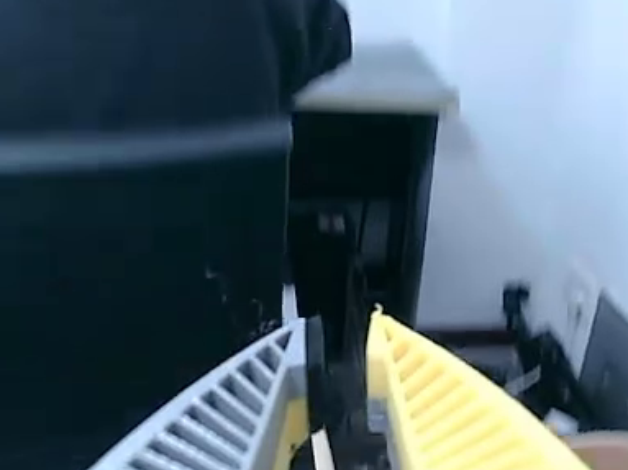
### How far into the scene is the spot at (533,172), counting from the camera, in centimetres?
I'd estimate 160.0 cm.

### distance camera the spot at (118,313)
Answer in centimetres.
Its depth is about 48.5 cm.

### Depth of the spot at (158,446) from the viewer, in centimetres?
It's roughly 9.7 cm from the lens.

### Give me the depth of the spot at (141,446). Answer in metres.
Somewhere near 0.096 m.

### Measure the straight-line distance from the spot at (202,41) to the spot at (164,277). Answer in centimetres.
Estimated: 15.1 cm.

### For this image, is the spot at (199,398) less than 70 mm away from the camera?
No.

